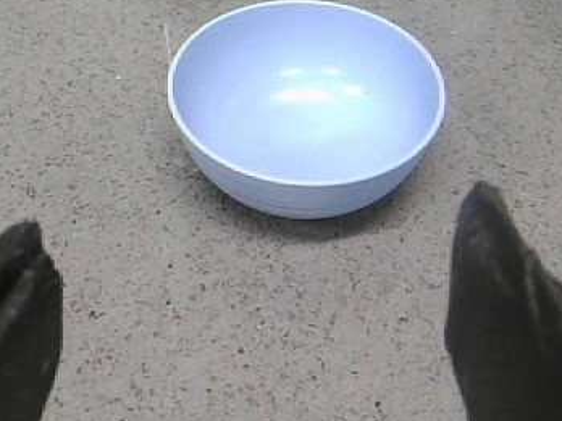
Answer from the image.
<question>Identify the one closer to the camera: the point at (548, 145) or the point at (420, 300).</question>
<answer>The point at (420, 300).</answer>
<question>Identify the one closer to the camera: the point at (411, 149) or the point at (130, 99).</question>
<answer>The point at (411, 149).</answer>
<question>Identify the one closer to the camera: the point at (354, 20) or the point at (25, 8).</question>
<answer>The point at (354, 20).</answer>
